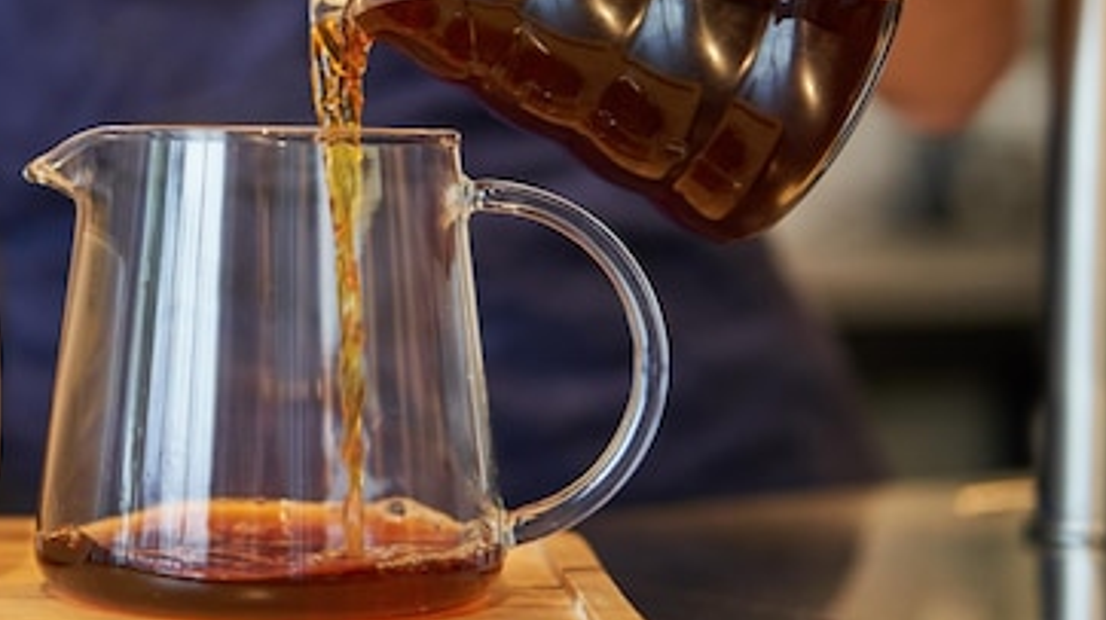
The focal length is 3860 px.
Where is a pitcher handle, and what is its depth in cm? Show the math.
Pixel: (643, 355)
Edges: (575, 203), (606, 502)
Span in the image = √((606 − 575)² + (502 − 203)²) = 301 px
Real span ≈ 6.7 cm
Depth = focal length × real span / span in the image = 3860 × 6.7 / 301 = 85.9 cm
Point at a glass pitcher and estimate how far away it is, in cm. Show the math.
Pixel: (297, 377)
Edges: (59, 364), (658, 407)
Span in the image = √((658 − 59)² + (407 − 364)²) = 601 px
Real span ≈ 13.1 cm
Depth = focal length × real span / span in the image = 3860 × 13.1 / 601 = 84.1 cm
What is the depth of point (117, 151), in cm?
86.0
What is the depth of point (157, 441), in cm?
84.0
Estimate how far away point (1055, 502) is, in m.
1.093
